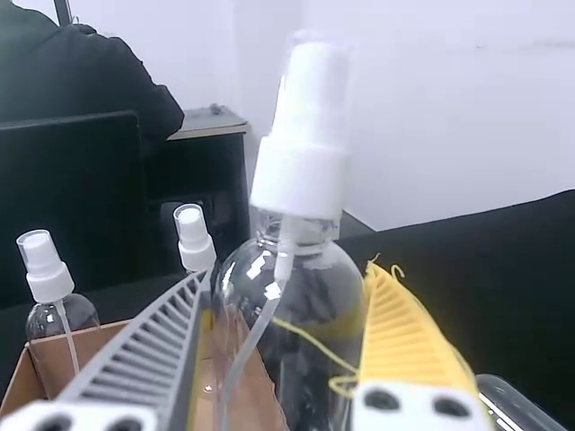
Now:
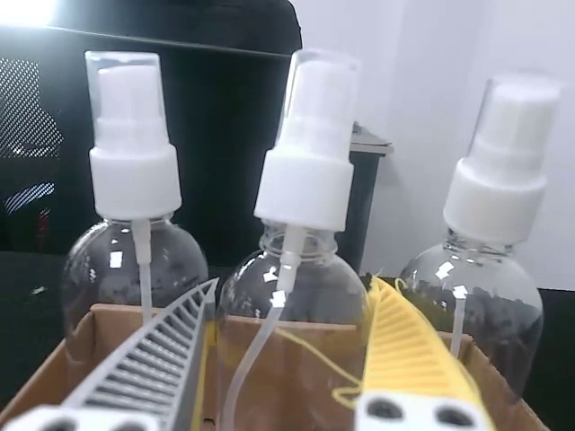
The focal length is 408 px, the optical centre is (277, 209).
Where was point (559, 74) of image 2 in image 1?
[361, 89]
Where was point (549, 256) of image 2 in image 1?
[386, 225]
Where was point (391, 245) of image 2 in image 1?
hidden
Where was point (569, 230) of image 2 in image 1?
[392, 204]
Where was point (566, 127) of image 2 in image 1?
[373, 128]
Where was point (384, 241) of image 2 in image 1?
hidden
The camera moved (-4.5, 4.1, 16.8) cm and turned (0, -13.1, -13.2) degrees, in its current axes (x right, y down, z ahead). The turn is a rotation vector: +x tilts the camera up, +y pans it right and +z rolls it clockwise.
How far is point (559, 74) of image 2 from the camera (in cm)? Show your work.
Same point in image 1: (361, 89)
Lens distortion: small
Corrected for the turn = (361, 89) rotated by (0, 13.1, 13.2) degrees = (493, 114)
Parallax in x = 493 - 559 = -66 px
Pixels from centre = 493 - 277 = 216 px
Depth = (focal length · move right - pixels from centre · move ahead) / parallax = (408 · (-4.5) - 216 · 16.8) / (-66) = (-1836 - 3628.8) / (-66) = -5464.8 / (-66) = 82.8 cm
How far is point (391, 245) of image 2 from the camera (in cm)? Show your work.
Same point in image 1: hidden, so can't triangulate
Depth ≈ 140.1 cm
